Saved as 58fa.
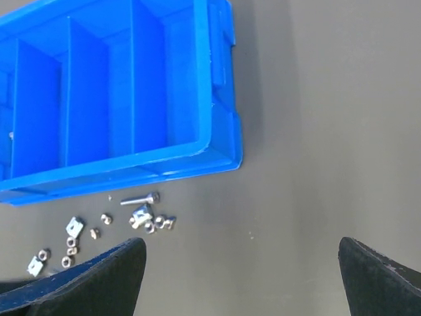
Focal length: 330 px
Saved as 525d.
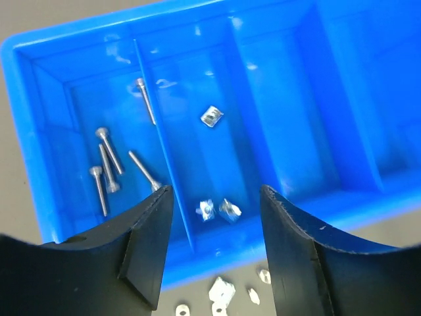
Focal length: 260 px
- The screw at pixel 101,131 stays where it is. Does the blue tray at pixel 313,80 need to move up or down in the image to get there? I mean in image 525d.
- down
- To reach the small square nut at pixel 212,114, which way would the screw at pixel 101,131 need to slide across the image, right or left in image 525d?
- right
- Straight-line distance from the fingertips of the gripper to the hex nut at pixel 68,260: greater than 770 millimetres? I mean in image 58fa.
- nope
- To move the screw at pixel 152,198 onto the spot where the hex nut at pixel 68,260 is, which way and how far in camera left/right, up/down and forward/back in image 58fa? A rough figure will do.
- 114 millimetres to the left / 76 millimetres down / 35 millimetres forward
